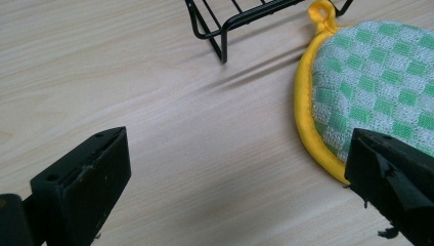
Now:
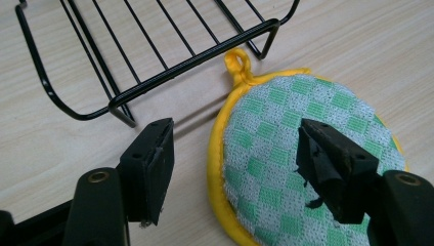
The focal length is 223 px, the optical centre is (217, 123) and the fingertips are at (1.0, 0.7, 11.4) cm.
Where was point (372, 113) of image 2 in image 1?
out of view
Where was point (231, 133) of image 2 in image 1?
[322, 62]
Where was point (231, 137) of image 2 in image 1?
[323, 65]
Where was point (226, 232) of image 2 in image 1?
[310, 152]
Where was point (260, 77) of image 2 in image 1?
[342, 27]
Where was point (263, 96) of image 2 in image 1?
[350, 36]
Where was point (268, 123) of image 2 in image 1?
[356, 57]
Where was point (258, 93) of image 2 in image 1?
[346, 33]
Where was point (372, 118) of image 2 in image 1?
out of view
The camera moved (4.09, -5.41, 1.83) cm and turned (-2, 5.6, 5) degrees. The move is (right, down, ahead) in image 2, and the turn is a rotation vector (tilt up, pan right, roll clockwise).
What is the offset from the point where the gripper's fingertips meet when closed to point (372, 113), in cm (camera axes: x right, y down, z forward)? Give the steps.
Same point in image 1: out of view, so can't triangulate
Depth by eye ≈ 12.7 cm
Right of the camera = (x − centre x) × depth ÷ focal length = (372 − 217) × 12.7 ÷ 223 = 8.8 cm
Down from the camera = (y − centre y) × depth ÷ focal length = (113 − 123) × 12.7 ÷ 223 = -0.6 cm
Offset = (right, down, depth) − fingertips = (8.8, -0.6, 12.7) − (1.0, 0.7, 11.4) = (7.8, -1.3, 1.3) cm
If I closed now, would that point be between the fingertips? no
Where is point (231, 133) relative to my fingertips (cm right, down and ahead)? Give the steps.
Same point in image 1: (322, 62)
Lens distortion: small
Without the rotation = (322, 62) rotated by (2, -5.6, -5) degrees = (292, 48)
Disparity in y = 48 − 133 = -85 px
Pixels from centre = 48 − 123 = -75 px
Depth = (focal length × move down − pixels from centre × move ahead) ÷ disparity = (223 × (-5.41) − (-75) × 1.83) ÷ (-85) = (-1206.43 − (-137.25)) ÷ (-85) = -1069.18 ÷ (-85) = 12.6 cm
Right of the camera = (x − centre x) × depth ÷ focal length = (231 − 217) × 12.6 ÷ 223 = 0.8 cm
Down from the camera = (y − centre y) × depth ÷ focal length = (133 − 123) × 12.6 ÷ 223 = 0.6 cm
Offset = (right, down, depth) − fingertips = (0.8, 0.6, 12.6) − (1.0, 0.7, 11.4) = (-0.2, -0.1, 1.2) cm
If I closed now, would that point be between the fingertips? maybe
